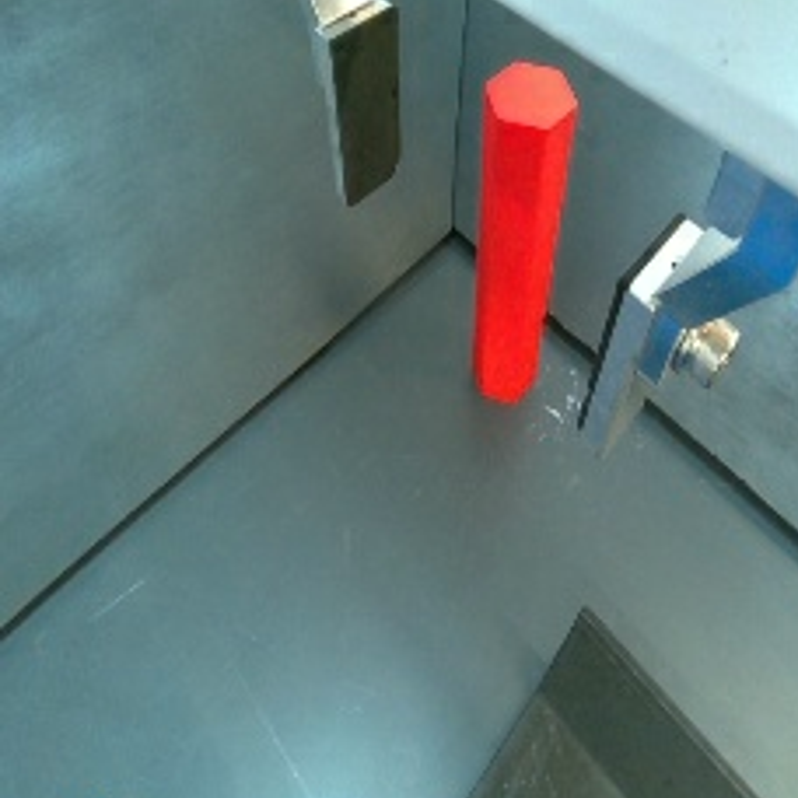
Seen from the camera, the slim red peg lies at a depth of 26.9 centimeters.
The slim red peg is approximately 3.9 centimeters in width.
